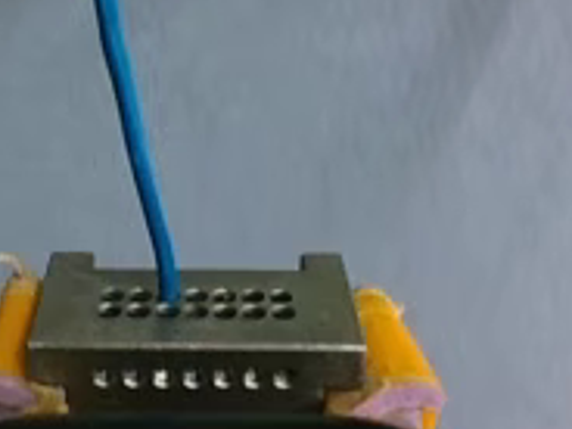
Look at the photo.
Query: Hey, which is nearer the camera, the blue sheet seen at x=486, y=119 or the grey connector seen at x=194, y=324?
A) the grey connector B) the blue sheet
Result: A
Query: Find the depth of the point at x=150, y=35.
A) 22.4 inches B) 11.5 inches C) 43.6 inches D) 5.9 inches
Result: A
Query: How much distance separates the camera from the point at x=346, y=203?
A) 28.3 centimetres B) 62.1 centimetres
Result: B
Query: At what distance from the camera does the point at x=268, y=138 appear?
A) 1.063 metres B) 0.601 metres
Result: B
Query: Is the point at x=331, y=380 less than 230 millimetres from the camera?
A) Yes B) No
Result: A
